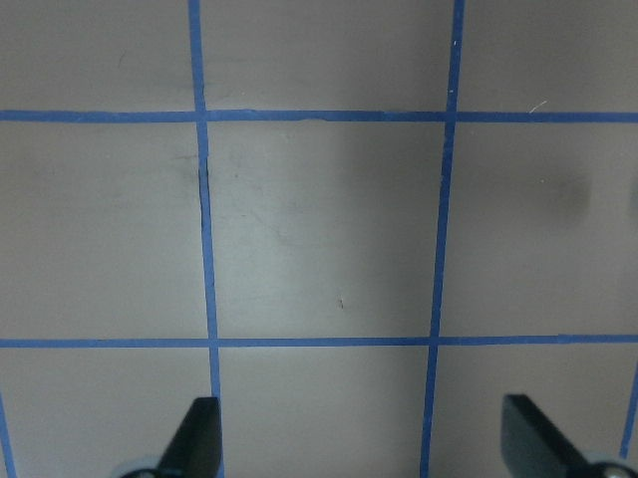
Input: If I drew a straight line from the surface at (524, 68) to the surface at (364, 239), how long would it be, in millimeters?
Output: 225 millimeters or so.
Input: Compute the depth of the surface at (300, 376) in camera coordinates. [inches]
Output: It's 20.1 inches away.
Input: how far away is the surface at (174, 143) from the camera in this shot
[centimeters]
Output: About 44.5 centimeters from the camera.
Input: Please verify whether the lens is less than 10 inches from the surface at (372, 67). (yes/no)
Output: no
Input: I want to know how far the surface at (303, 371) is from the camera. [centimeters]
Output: The depth is 51.0 centimeters.
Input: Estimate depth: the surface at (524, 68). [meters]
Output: 0.438 meters.
